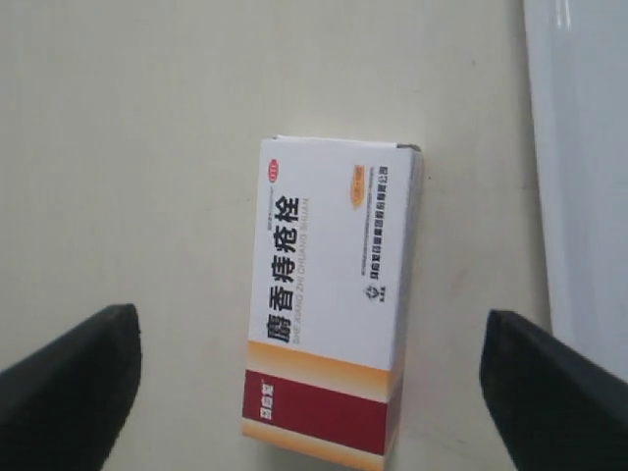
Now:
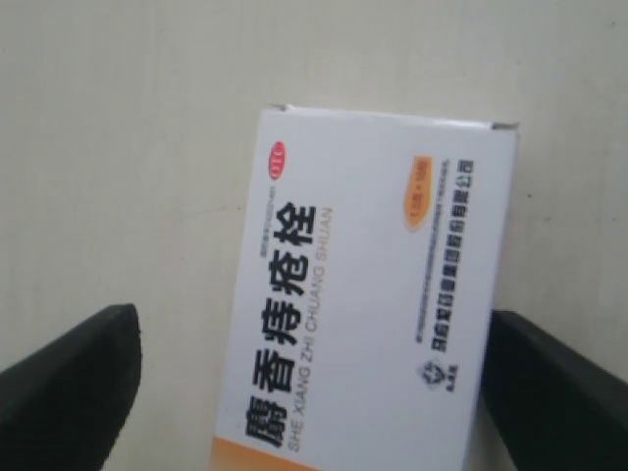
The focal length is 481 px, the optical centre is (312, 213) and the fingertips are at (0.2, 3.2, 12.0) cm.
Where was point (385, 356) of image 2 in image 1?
[345, 284]
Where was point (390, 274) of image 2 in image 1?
[344, 236]
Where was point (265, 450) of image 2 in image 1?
[280, 345]
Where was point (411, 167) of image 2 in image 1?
[353, 172]
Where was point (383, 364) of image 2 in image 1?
[343, 289]
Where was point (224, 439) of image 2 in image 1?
[254, 341]
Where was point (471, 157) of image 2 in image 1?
[386, 165]
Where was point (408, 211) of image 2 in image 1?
[352, 198]
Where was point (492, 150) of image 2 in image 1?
[398, 160]
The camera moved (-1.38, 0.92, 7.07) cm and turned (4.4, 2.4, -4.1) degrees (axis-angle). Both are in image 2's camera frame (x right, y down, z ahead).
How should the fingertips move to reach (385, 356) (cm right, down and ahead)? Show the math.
Match in image 1: (345, 284)
Lens distortion: small
With the camera's turn undone = (345, 284) rotated by (-4.4, -2.4, 4.1) degrees = (319, 324)
Disparity in x = 319 - 385 = -66 px
Pixels from centre = 319 - 312 = 7 px
Depth = (focal length * move right - pixels from centre * move ahead) / disparity = (481 * (-1.38) - 7 * 7.07) / (-66) = (-663.78 - 49.49) / (-66) = -713.27 / (-66) = 10.8 cm
Right of the camera = (x - centre x) * depth / focal length = (385 - 312) * 10.8 / 481 = 1.6 cm
Down from the camera = (y - centre y) * depth / focal length = (356 - 213) * 10.8 / 481 = 3.2 cm
Offset = (right, down, depth) - fingertips = (1.6, 3.2, 10.8) - (0.2, 3.2, 12.0) = (1.4, 0.0, -1.2) cm
If I closed now, would that point be between the fingertips? yes
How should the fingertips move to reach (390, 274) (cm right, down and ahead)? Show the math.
Match in image 1: (344, 236)
Lens distortion: small
With the camera's turn undone = (344, 236) rotated by (-4.4, -2.4, 4.1) degrees = (321, 275)
Disparity in x = 321 - 390 = -69 px
Pixels from centre = 321 - 312 = 9 px
Depth = (focal length * move right - pixels from centre * move ahead) / disparity = (481 * (-1.38) - 9 * 7.07) / (-69) = (-663.78 - 63.63) / (-69) = -727.41 / (-69) = 10.5 cm
Right of the camera = (x - centre x) * depth / focal length = (390 - 312) * 10.5 / 481 = 1.7 cm
Down from the camera = (y - centre y) * depth / focal length = (274 - 213) * 10.5 / 481 = 1.3 cm
Offset = (right, down, depth) - fingertips = (1.7, 1.3, 10.5) - (0.2, 3.2, 12.0) = (1.5, -1.9, -1.5) cm
If I closed now, would that point be between the fingertips? no
